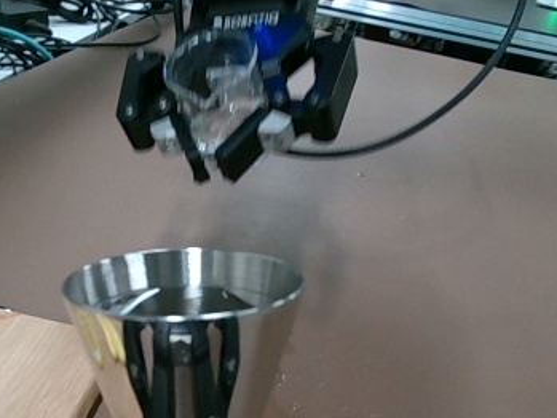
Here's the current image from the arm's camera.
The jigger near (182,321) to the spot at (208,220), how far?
approximately 396 mm

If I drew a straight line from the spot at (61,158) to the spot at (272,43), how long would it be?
approximately 302 mm

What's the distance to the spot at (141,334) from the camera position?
approximately 97 mm

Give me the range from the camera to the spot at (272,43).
approximately 308 mm

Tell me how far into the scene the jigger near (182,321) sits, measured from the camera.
approximately 96 mm

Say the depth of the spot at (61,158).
approximately 542 mm

